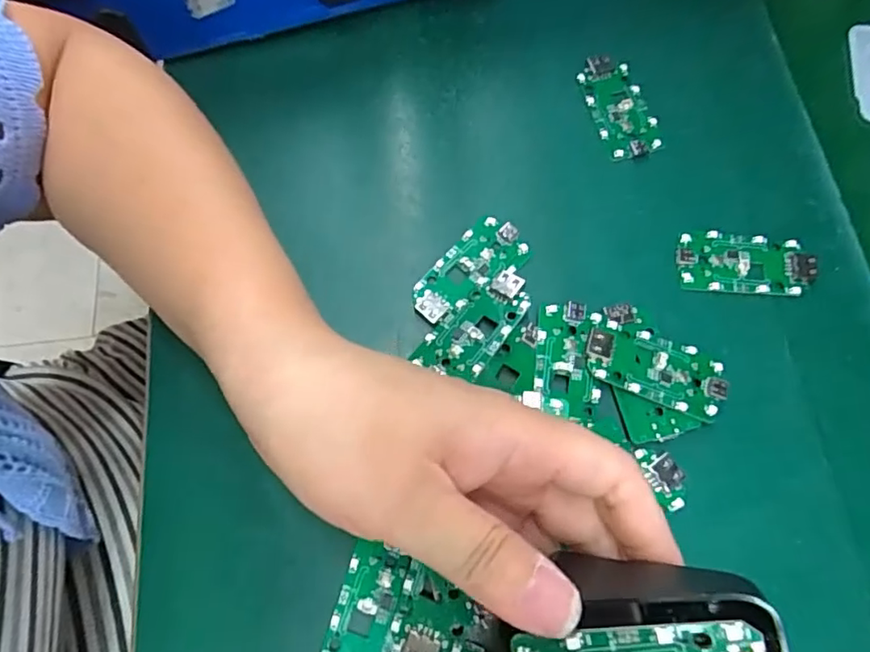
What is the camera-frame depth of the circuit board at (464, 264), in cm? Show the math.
Opposite edges: (427, 322), (518, 231)
Actual size parallel to the image plane ≈ 6.3 cm
Size in pixels = √((518 − 427)² + (322 − 231)²) = 129 px
Focal length ≈ 570 px
Distance = focal length × actual size ÷ size in pixels = 570 × 6.3 ÷ 129 = 27.8 cm
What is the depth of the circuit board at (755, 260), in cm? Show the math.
Opposite edges: (674, 258), (818, 269)
Actual size parallel to the image plane ≈ 7.0 cm
Size in pixels = √((818 − 674)² + (269 − 258)²) = 144 px
Distance = focal length × actual size ÷ size in pixels = 570 × 7.0 ÷ 144 = 27.7 cm
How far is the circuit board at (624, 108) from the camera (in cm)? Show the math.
Opposite edges: (591, 56), (642, 157)
Actual size parallel to the image plane ≈ 6.1 cm
Size in pixels = √((642 − 591)² + (157 − 56)²) = 113 px
Distance = focal length × actual size ÷ size in pixels = 570 × 6.1 ÷ 113 = 30.8 cm
